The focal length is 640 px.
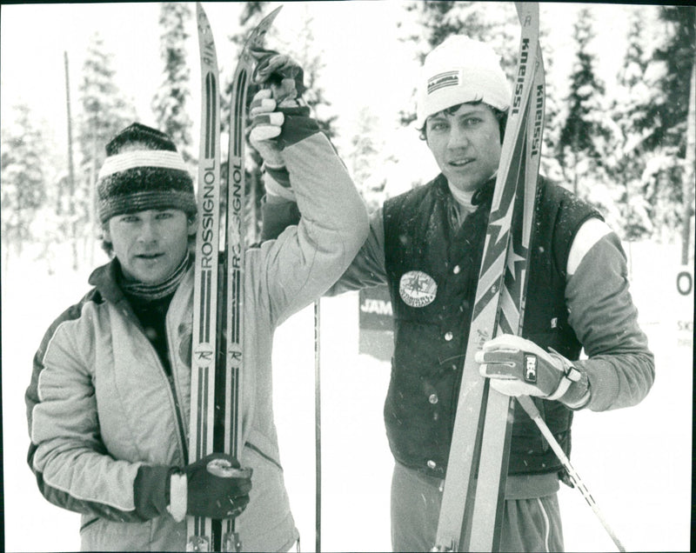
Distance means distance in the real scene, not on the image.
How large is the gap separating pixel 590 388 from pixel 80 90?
509cm

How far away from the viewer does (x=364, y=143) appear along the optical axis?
14.4ft

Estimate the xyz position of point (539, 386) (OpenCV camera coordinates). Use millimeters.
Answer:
(427, 245, 1417)

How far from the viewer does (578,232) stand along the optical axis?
149 cm

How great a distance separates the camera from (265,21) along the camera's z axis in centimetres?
160

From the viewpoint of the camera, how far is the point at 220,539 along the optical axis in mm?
1479

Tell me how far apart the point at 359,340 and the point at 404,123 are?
1479mm

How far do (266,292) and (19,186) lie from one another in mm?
4658

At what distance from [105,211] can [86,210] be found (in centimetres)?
556

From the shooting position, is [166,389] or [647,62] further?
[647,62]

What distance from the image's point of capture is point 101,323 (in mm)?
1449

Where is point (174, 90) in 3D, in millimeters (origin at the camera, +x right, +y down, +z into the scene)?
(-1543, -1651, 5656)

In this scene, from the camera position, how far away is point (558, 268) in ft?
5.01

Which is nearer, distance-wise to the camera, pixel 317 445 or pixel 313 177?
pixel 313 177

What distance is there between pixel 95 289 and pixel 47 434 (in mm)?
333

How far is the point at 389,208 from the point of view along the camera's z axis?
178 centimetres

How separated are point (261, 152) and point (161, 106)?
451cm

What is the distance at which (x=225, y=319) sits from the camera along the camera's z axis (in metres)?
1.49

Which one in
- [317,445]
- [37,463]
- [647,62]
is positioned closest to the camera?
[37,463]

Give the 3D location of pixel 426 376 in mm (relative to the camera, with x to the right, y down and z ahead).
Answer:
(206, 263, 1664)

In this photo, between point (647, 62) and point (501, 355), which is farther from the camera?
point (647, 62)

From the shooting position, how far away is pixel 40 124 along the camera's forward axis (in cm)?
468

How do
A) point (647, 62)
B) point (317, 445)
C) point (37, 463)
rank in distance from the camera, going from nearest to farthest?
point (37, 463), point (317, 445), point (647, 62)
